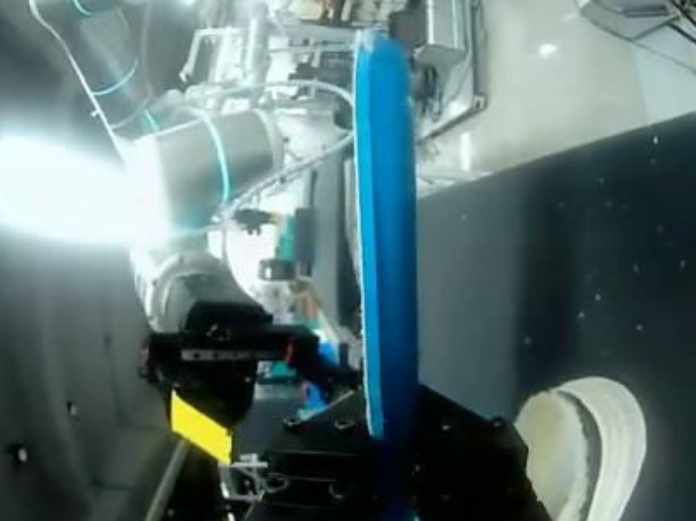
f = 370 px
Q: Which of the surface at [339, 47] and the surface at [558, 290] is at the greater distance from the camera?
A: Probably the surface at [339, 47].
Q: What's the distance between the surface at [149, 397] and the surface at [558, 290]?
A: Looks like 550.4 cm.
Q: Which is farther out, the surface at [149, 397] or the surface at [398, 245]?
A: The surface at [149, 397] is farther.
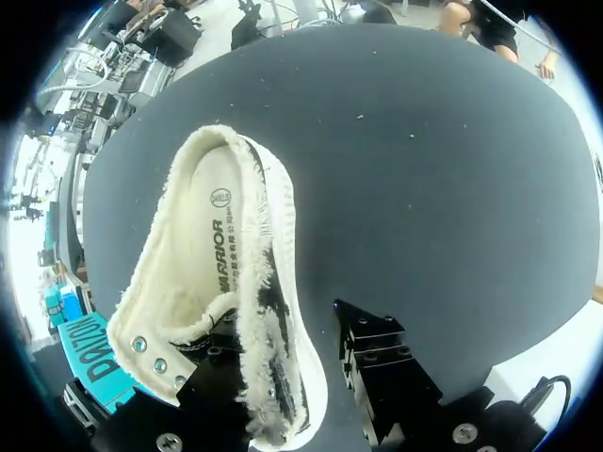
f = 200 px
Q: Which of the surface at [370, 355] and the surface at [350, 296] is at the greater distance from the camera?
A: Probably the surface at [350, 296].
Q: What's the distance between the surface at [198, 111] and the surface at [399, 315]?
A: Looks like 24.9 cm.
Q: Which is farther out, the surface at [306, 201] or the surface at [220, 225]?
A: The surface at [306, 201] is farther.
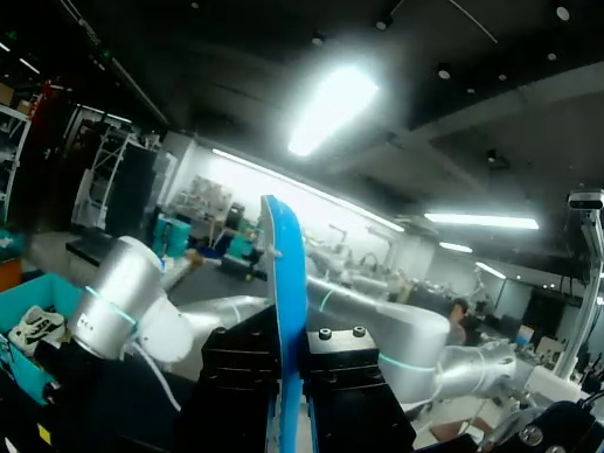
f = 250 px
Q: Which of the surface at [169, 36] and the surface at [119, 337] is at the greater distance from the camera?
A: Probably the surface at [169, 36].
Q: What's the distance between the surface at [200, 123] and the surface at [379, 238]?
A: Looks like 516.1 cm.
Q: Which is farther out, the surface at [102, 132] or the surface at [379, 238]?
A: The surface at [379, 238] is farther.
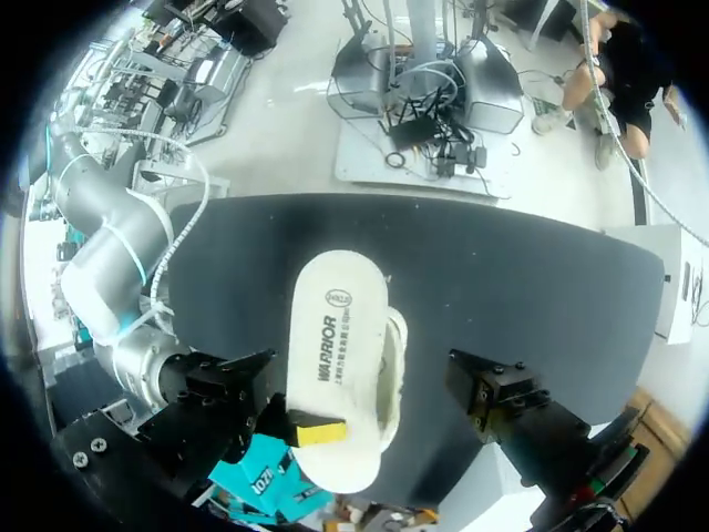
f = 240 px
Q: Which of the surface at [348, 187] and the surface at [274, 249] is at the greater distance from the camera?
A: Probably the surface at [348, 187].
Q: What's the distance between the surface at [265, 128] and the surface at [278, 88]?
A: Looks like 32.7 cm.
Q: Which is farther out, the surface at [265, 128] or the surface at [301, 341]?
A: The surface at [265, 128] is farther.
